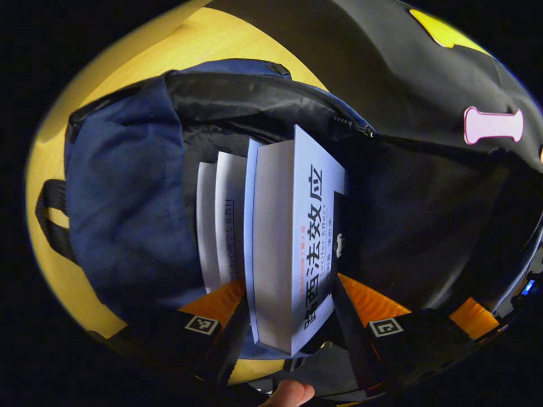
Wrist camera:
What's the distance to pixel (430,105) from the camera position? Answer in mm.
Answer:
Maybe 244 mm.
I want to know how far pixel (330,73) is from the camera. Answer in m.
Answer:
Approximately 0.287 m.
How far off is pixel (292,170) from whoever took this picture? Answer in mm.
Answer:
Looks like 83 mm.
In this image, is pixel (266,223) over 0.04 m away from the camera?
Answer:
Yes.
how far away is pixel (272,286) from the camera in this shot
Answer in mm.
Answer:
The camera is 89 mm from pixel (272,286).
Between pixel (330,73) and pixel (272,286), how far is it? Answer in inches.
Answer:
Estimated: 17.7 in.
